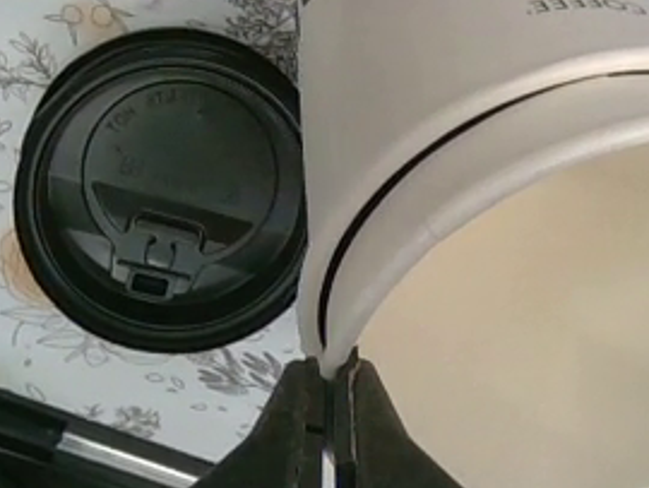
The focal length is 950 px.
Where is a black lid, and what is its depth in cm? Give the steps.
Pixel: (162, 164)
Opposite edges: (159, 30), (159, 349)
Size in pixels = 349 - 30 = 319 px
Real size ≈ 9.7 cm
Depth = focal length * real size / size in pixels = 950 * 9.7 / 319 = 28.9 cm
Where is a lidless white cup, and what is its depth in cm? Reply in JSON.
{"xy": [599, 253], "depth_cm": 19.2}
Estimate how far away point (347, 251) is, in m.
0.137
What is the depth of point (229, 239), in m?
0.296
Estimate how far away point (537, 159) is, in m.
0.116
